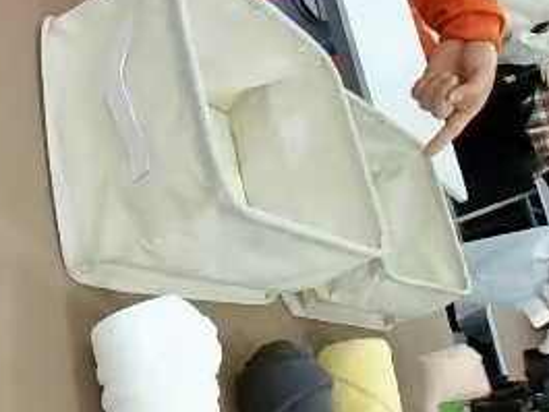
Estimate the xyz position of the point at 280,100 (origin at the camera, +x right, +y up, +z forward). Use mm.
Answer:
(6, 107, 755)

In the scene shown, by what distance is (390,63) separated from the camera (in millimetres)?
1609

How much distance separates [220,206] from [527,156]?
302.9 cm

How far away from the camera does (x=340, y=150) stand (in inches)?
28.50

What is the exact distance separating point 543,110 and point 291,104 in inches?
109.79

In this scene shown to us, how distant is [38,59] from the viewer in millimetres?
559

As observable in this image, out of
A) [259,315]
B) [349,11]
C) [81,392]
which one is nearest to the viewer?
[81,392]

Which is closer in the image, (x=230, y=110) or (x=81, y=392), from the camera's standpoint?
(x=81, y=392)

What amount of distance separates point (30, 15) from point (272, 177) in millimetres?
295

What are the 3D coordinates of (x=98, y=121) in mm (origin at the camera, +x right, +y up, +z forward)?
(-124, 60, 515)

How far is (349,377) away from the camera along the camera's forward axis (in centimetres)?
73.1

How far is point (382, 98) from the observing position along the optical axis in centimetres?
145.5

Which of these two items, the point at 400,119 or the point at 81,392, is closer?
the point at 81,392

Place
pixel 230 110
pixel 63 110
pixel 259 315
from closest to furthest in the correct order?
pixel 63 110 → pixel 259 315 → pixel 230 110

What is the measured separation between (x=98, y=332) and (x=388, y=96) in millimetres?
1114

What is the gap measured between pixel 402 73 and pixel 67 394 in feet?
4.44

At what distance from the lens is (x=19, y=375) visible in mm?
434

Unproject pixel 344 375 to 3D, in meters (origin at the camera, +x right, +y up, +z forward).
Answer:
(0.069, -0.169, 0.733)

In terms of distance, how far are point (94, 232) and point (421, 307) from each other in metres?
0.51

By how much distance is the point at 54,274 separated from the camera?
0.49m

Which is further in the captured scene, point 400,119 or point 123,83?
point 400,119

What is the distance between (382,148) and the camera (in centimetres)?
93.5

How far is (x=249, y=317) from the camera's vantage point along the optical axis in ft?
2.27
